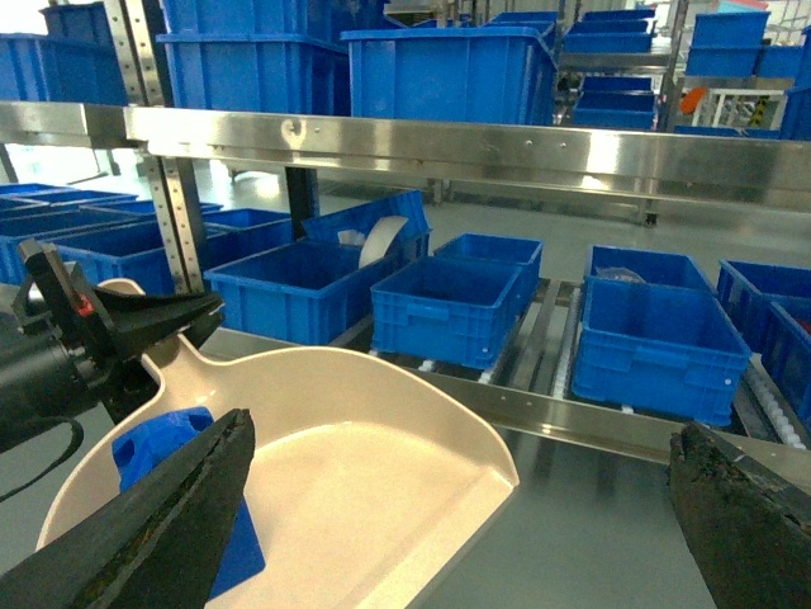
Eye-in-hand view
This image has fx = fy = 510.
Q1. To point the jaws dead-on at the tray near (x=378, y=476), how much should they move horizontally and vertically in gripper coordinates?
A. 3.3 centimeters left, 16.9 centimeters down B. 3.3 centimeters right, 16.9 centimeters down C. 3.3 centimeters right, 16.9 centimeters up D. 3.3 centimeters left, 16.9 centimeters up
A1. A

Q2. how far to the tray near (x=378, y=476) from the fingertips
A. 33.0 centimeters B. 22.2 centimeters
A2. B

